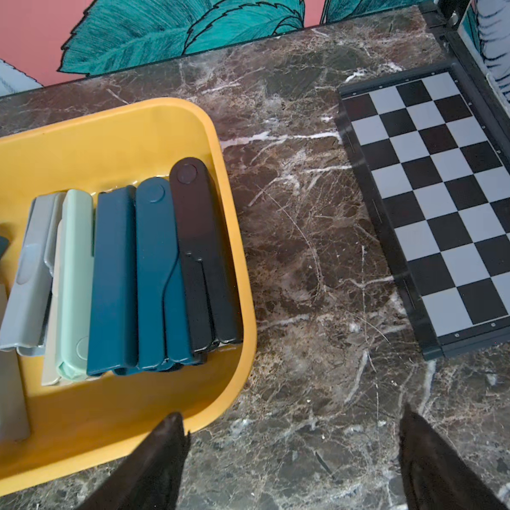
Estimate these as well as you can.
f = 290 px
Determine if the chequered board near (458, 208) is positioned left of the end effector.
no

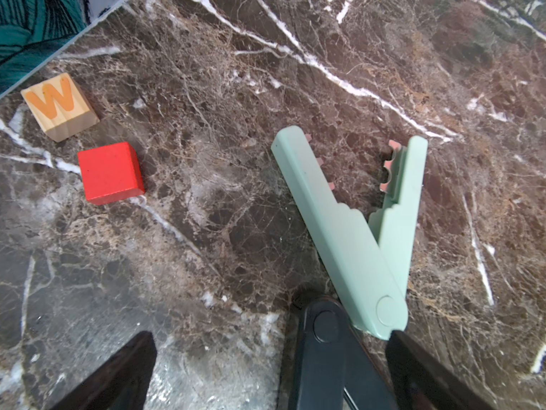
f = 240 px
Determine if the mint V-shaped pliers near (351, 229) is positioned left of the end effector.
no

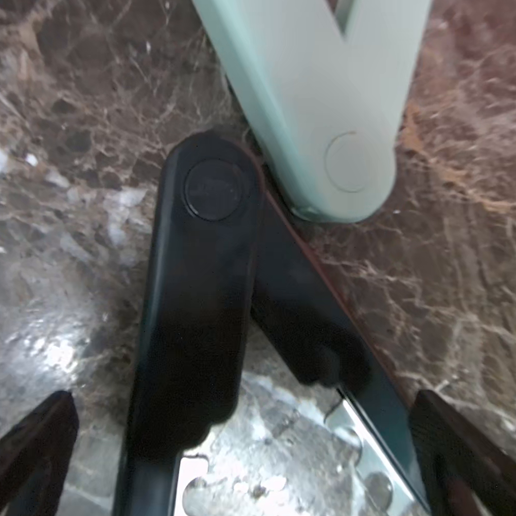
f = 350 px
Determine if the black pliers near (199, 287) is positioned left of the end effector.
yes

